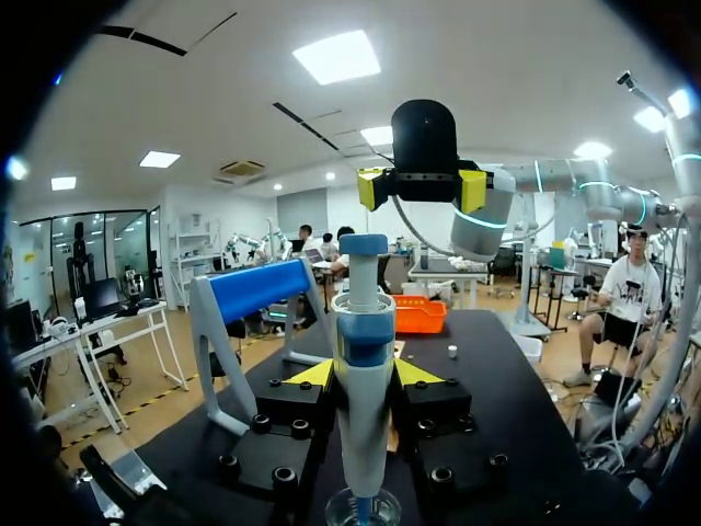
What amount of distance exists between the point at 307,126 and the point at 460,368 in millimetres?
3148

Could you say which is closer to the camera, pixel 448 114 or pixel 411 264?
pixel 448 114

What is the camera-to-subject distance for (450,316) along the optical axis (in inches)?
33.64

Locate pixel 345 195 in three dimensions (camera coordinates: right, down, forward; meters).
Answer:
(-0.421, -2.036, 5.767)

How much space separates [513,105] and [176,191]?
5.72 m

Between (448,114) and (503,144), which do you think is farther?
(503,144)

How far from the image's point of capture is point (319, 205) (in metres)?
5.96

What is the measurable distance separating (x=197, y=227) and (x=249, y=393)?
15.983ft

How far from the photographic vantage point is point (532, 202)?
14.562 feet

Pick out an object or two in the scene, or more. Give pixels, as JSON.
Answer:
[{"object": "pipette", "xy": [364, 334]}]

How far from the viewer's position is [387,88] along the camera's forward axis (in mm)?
1810

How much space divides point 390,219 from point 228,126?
13.562ft

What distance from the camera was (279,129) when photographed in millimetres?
2506

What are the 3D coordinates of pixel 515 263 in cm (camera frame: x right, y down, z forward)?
(278.2, -19.8, 356.5)

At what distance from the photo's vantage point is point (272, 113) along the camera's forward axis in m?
2.06

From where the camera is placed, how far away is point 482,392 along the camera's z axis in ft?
1.25

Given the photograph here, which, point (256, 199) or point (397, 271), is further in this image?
point (256, 199)

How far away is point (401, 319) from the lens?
724mm
